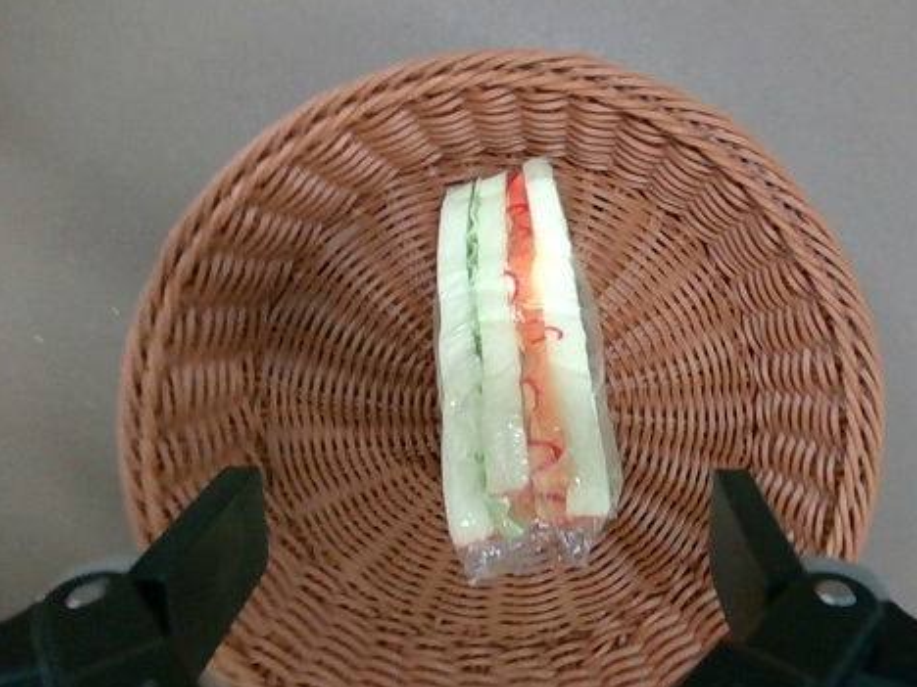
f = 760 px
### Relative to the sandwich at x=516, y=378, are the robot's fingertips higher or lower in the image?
lower

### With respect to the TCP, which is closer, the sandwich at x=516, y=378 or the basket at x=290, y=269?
the sandwich

